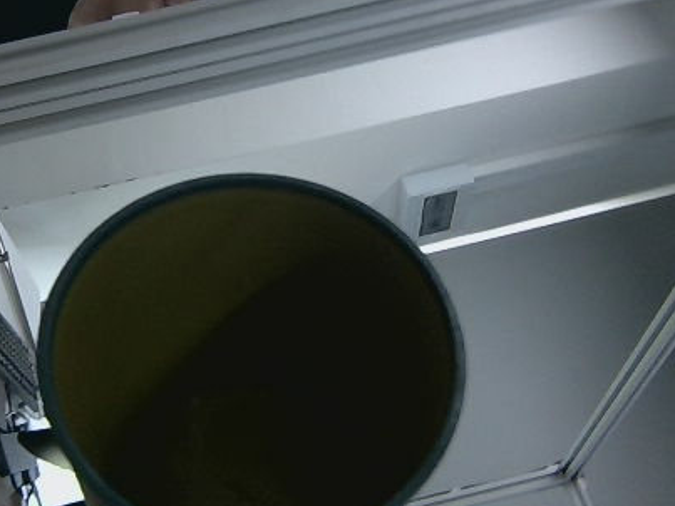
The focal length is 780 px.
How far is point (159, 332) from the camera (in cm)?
17.6
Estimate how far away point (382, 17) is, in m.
0.504
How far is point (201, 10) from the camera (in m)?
0.490
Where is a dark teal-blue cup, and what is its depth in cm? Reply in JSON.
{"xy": [235, 431], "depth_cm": 19.9}
